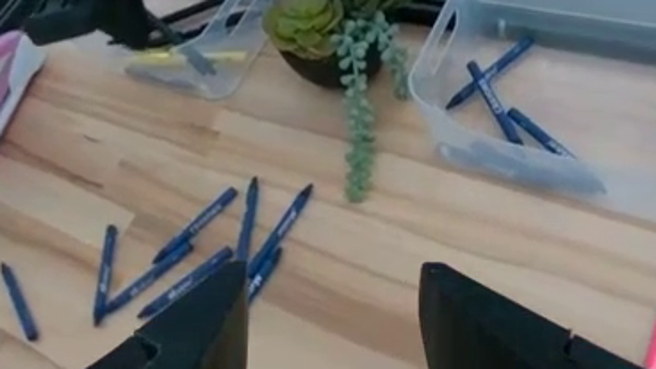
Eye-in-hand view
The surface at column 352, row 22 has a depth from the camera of 44.4 cm.
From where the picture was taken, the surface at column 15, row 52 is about 58.7 cm away.
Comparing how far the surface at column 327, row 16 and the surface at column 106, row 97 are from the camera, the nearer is the surface at column 327, row 16.
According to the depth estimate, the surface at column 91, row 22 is 41.5 cm from the camera.
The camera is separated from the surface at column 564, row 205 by 40.6 cm.
